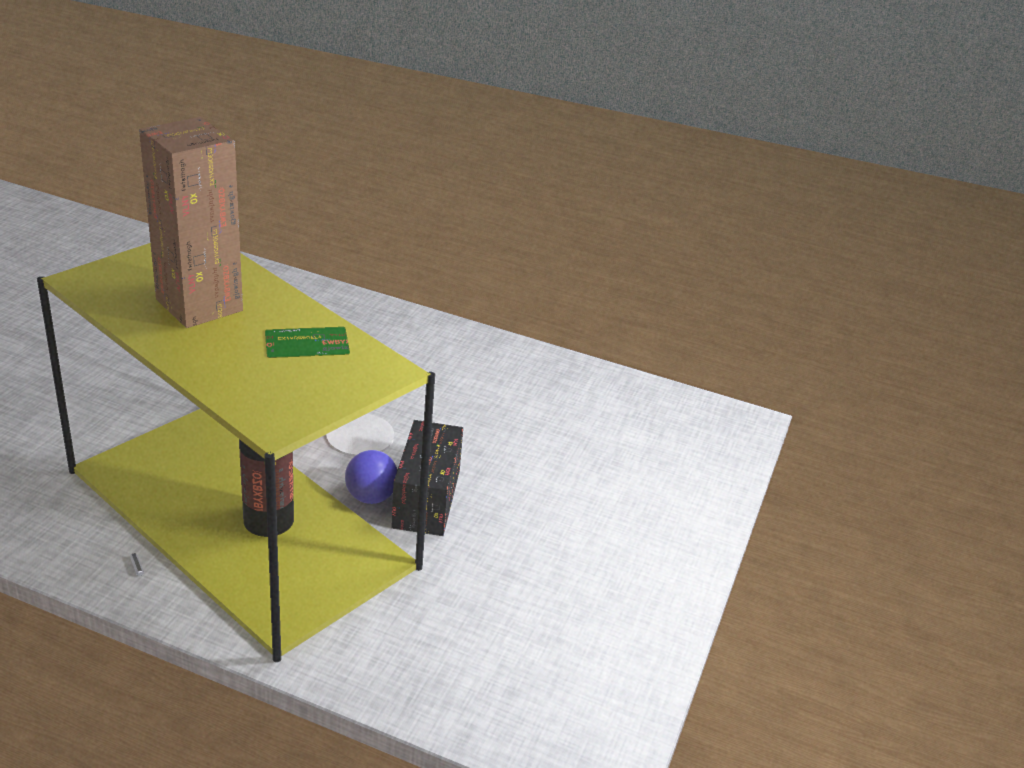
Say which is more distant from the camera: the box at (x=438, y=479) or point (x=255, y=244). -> point (x=255, y=244)
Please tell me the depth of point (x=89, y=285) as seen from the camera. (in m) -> 1.26 metres
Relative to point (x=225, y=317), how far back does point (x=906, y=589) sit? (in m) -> 1.27 metres
